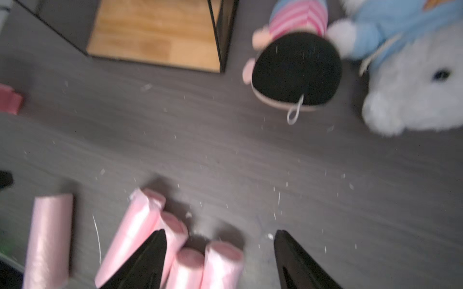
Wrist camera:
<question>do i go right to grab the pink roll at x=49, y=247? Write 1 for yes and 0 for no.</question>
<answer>0</answer>
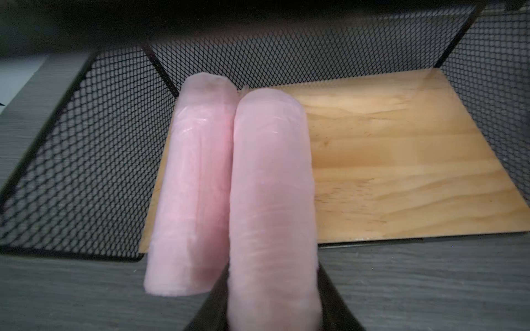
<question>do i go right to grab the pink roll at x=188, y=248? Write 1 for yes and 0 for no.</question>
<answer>0</answer>
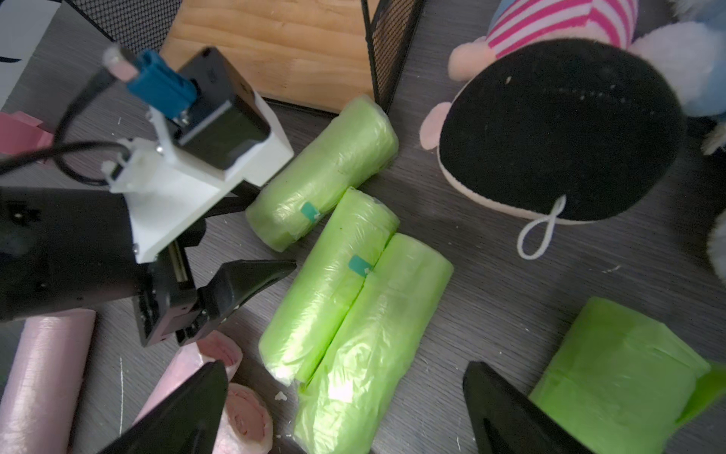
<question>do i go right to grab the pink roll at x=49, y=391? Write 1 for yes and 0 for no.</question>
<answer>0</answer>
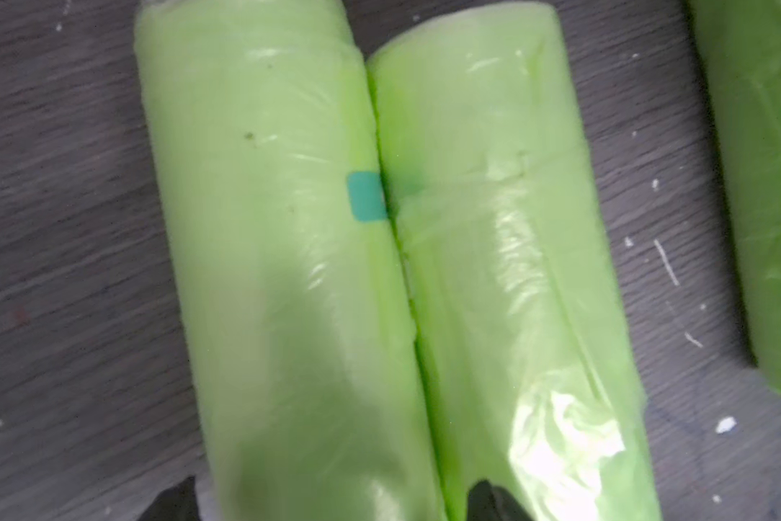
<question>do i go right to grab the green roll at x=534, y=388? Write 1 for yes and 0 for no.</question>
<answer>1</answer>
